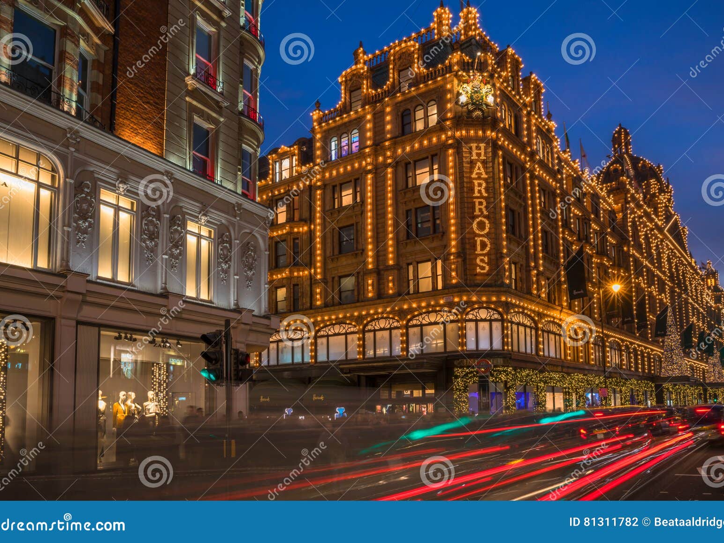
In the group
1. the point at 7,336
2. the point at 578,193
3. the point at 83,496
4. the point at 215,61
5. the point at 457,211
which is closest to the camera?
the point at 83,496

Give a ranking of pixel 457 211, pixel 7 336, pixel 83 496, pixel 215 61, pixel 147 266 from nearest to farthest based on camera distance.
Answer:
1. pixel 83 496
2. pixel 7 336
3. pixel 147 266
4. pixel 215 61
5. pixel 457 211

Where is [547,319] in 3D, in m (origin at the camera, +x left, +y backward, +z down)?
(-14.60, -52.66, 3.80)

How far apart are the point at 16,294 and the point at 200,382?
8402 millimetres

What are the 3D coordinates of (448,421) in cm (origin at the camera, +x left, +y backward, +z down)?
(-395, -3055, 683)

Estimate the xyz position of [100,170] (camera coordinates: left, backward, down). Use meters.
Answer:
(8.21, -21.19, -3.17)

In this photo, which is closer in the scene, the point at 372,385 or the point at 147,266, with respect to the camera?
the point at 147,266

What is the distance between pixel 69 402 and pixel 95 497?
6532 mm

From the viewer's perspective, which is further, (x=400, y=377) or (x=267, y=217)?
(x=400, y=377)

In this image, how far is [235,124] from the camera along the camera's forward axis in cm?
2840

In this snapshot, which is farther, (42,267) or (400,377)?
(400,377)

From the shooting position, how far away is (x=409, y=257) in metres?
49.4

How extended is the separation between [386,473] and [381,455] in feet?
12.2

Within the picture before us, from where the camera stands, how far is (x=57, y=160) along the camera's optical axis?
1965cm

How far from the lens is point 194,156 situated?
26116 millimetres

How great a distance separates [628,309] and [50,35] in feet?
184

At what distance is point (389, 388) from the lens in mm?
49579

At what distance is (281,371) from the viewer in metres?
54.6

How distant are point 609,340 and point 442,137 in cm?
3359

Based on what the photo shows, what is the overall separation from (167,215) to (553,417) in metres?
18.3

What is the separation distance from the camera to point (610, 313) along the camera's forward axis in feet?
185

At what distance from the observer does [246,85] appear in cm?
3012

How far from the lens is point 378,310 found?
49.9m
